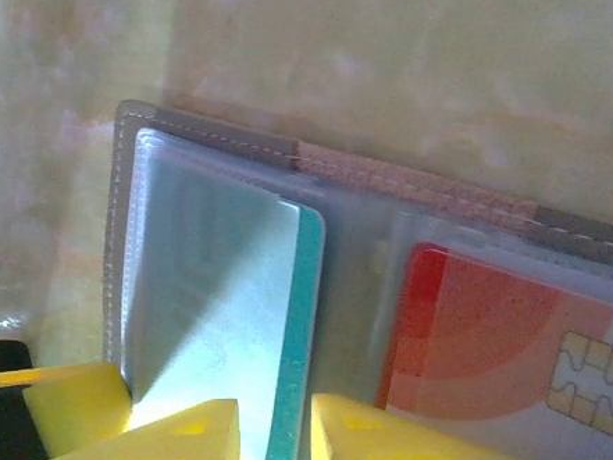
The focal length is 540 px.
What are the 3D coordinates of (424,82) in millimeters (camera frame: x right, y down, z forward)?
(19, -24, 90)

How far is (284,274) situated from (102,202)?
75mm

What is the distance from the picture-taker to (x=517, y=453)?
0.086m

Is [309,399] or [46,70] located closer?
[309,399]

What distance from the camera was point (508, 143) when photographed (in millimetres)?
83

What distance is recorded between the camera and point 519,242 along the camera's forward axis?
0.083 m

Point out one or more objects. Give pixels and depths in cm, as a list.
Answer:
- thin teal-edged credit card [288,349]: 11.1 cm
- red credit card [485,335]: 8.7 cm

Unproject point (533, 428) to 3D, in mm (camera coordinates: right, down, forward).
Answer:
(34, 30, 84)

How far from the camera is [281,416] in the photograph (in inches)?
4.49

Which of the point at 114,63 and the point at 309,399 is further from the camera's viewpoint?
the point at 114,63

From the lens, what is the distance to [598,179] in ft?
0.249

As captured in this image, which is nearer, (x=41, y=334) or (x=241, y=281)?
(x=241, y=281)

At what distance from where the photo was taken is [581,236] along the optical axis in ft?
0.255

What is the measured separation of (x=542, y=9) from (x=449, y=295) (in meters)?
0.045

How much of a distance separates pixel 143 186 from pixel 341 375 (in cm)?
7.2

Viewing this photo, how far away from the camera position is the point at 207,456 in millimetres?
70

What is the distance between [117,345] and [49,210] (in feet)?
0.183

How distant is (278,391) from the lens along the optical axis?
114mm
